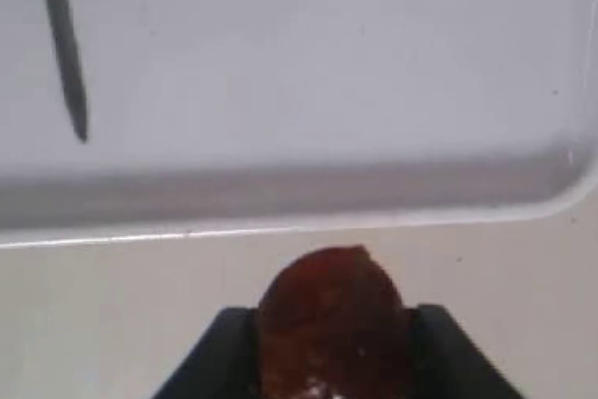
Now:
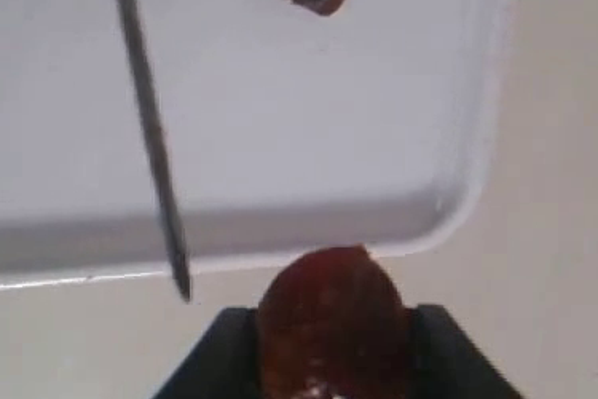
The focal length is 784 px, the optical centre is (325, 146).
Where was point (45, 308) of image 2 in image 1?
[139, 271]
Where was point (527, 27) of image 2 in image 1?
out of view
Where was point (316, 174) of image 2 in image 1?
[424, 127]
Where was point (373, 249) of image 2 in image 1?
[491, 211]
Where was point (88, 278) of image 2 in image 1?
[180, 238]
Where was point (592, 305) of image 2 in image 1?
out of view
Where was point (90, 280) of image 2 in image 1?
[182, 240]
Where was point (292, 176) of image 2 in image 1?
[397, 129]
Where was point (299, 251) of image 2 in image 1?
[406, 212]
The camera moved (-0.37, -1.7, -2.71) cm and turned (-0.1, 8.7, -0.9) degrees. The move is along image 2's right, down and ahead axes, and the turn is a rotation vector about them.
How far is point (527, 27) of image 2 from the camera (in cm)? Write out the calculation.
Match in image 1: out of view, so can't triangulate
Estimated depth: about 29.6 cm
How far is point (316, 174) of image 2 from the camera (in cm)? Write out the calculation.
Match in image 1: (424, 127)
Lens distortion: small
Without the rotation = (424, 127) rotated by (0.1, -8.7, 0.9) degrees = (305, 126)
Parallax in y = 126 - 174 = -48 px
Pixels from centre = 126 - 146 = -20 px
Depth = (focal length * move down - pixels from centre * move ahead) / parallax = (784 * (-1.7) - (-20) * (-2.71)) / (-48) = (-1332.8 - 54.2) / (-48) = -1387 / (-48) = 28.9 cm
